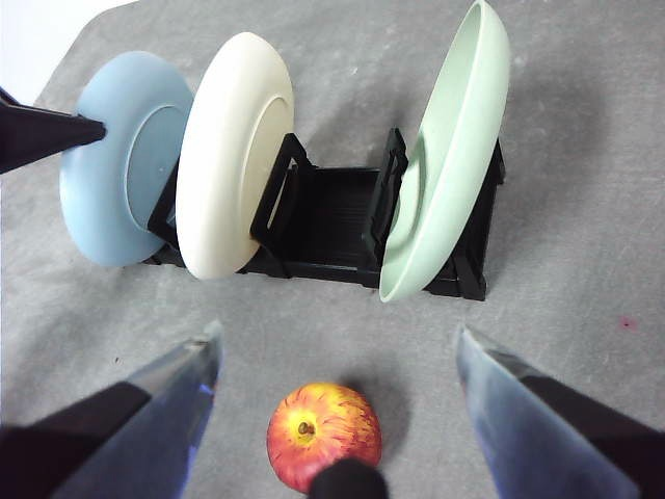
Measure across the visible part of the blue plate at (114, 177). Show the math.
Physical size ≈ 18.2 cm
Opposite edges: (100, 264), (142, 52)
Size in the image = sqrt((142 - 100)^2 + (264 - 52)^2) = 216 px
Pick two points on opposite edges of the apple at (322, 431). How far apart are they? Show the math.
Physical size ≈ 7.2 cm
Opposite edges: (268, 452), (373, 412)
Size in the image = sqrt((373 - 268)^2 + (452 - 412)^2) = 112 px
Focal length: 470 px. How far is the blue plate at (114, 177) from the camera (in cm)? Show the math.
Distance = focal length * physical size / size in the image = 470 * 18.2 / 216 = 39.6 cm
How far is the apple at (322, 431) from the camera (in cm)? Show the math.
Distance = focal length * physical size / size in the image = 470 * 7.2 / 112 = 30.2 cm
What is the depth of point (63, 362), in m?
0.499
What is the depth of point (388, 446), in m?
0.333
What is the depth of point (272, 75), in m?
0.344
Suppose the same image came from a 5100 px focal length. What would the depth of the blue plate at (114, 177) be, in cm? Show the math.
Distance = focal length * physical size / size in the image = 5100 * 18.2 / 216 = 429.7 cm
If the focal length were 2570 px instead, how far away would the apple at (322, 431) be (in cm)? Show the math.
Distance = focal length * physical size / size in the image = 2570 * 7.2 / 112 = 165.2 cm
